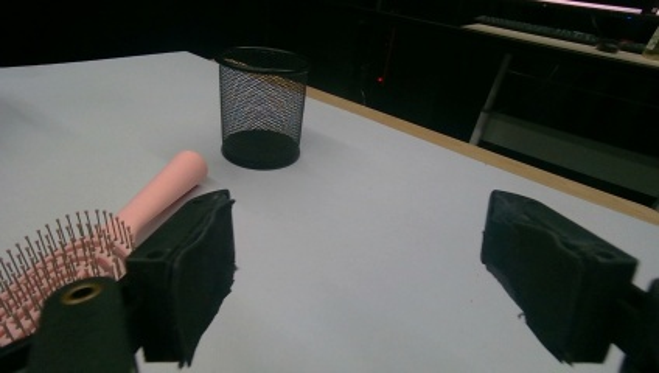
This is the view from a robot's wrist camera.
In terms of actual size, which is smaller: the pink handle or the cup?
pink handle

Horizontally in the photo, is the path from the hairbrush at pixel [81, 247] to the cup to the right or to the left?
right

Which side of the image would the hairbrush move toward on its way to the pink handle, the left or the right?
right

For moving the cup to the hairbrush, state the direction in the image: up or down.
down

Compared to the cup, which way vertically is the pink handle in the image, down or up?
down

